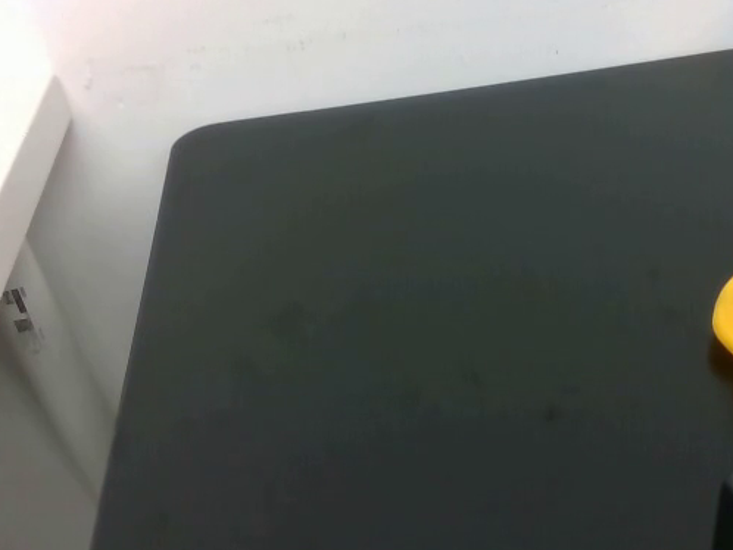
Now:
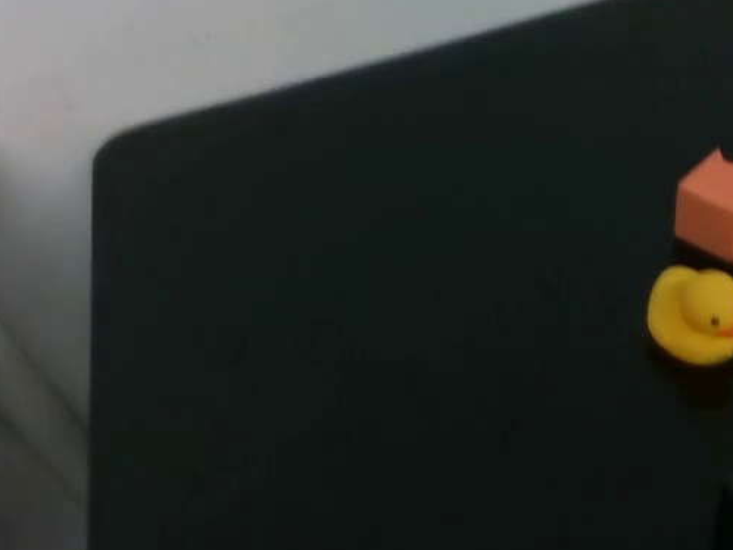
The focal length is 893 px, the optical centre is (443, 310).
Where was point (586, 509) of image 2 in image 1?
[634, 491]
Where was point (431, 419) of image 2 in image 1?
[478, 393]
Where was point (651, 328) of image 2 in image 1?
[716, 330]
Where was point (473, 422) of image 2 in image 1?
[520, 399]
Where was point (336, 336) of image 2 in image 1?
[388, 310]
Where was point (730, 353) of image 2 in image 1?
out of view
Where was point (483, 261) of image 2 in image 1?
[545, 258]
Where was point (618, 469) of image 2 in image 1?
[672, 457]
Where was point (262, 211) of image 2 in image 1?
[329, 198]
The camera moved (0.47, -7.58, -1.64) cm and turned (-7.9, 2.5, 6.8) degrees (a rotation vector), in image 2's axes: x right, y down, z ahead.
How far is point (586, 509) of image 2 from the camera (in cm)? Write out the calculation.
Match in image 1: (634, 491)
Lens distortion: small
Without the rotation = (634, 491) rotated by (7.9, -2.5, -6.8) degrees = (603, 344)
Shift in y = 344 - 509 = -165 px
Pixels from centre = 344 - 310 = 34 px
Depth = (focal length * move down - pixels from centre * move ahead) / shift = (893 * (-7.58) - 34 * (-1.64)) / (-165) = (-6768.94 - (-55.76)) / (-165) = -6713.18 / (-165) = 40.7 cm
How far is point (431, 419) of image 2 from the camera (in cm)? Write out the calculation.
Match in image 1: (478, 393)
Lens distortion: small
Without the rotation = (478, 393) rotated by (7.9, -2.5, -6.8) degrees = (441, 267)
Shift in y = 267 - 419 = -152 px
Pixels from centre = 267 - 310 = -43 px
Depth = (focal length * move down - pixels from centre * move ahead) / shift = (893 * (-7.58) - (-43) * (-1.64)) / (-152) = (-6768.94 - 70.52) / (-152) = -6839.46 / (-152) = 45.0 cm
